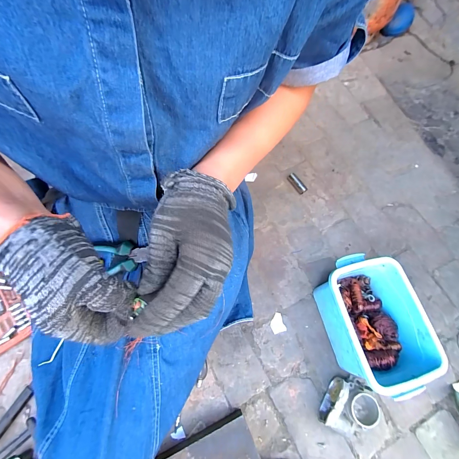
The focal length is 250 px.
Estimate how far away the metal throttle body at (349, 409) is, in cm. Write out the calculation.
Edge pixels: (318, 411), (381, 411)
Physical size ~ 14.6 cm
Size in the image = 381 - 318 = 63 px
Depth = focal length * physical size / size in the image = 250 * 14.6 / 63 = 57.9 cm
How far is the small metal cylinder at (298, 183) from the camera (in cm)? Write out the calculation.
Edge pixels: (289, 174), (304, 192)
Physical size ~ 8.0 cm
Size in the image = sqrt((304 - 289)**2 + (192 - 174)**2) = 23 px
Depth = focal length * physical size / size in the image = 250 * 8.0 / 23 = 87.0 cm
